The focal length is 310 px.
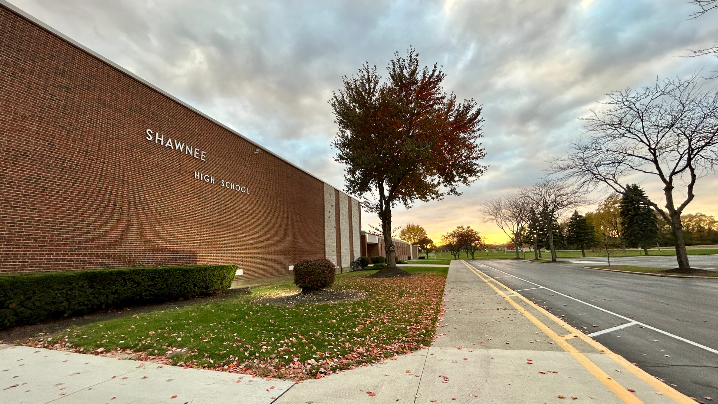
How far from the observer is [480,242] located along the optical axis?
78375 mm

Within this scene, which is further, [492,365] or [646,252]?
[646,252]

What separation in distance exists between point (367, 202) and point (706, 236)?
3136 inches

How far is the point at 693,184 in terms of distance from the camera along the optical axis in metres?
18.2

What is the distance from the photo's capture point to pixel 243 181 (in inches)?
609

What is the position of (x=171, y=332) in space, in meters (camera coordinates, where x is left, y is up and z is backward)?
(3.49, -2.42, -5.70)

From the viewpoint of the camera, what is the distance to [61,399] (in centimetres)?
314

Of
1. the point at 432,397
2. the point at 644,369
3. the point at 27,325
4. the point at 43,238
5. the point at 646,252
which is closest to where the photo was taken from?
the point at 432,397

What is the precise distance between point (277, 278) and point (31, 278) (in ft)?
37.9

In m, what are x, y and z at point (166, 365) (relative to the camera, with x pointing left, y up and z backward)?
(2.65, -2.25, -4.22)

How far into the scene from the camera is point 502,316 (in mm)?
7125

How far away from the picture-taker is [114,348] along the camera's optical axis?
16.3 ft

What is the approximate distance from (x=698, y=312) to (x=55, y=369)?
40.5 ft

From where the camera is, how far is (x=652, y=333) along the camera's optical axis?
561cm

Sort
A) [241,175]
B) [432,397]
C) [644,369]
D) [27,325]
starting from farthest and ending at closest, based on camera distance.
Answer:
[241,175], [27,325], [644,369], [432,397]

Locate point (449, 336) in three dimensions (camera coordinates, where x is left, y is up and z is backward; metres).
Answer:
(-1.67, -2.48, -5.65)

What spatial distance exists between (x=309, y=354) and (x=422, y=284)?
10.3 metres

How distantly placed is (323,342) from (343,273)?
2146 cm

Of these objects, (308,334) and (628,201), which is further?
(628,201)

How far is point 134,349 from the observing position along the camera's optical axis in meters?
4.90

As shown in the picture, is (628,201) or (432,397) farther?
(628,201)

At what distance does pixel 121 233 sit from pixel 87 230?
36.7 inches

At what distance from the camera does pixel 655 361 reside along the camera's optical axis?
4.25 metres
